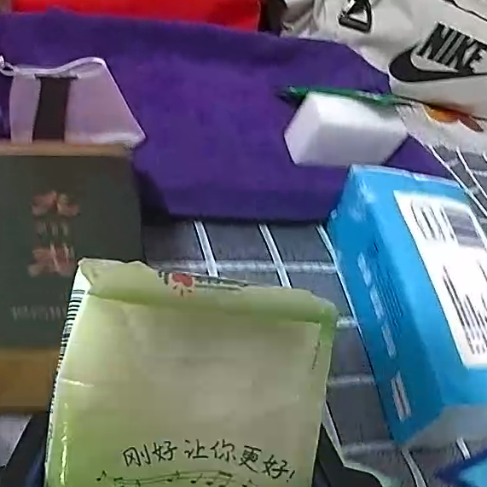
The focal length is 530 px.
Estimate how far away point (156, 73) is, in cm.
41.0
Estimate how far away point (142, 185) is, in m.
0.28
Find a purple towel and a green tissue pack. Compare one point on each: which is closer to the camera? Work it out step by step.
Purple towel: at (199, 85), depth ~ 41.2 cm
Green tissue pack: at (189, 385), depth ~ 9.4 cm
Compare the depths: 9.4 < 41.2
Closer: green tissue pack
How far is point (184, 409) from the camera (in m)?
0.09
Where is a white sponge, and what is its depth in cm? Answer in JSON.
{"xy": [332, 128], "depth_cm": 34.7}
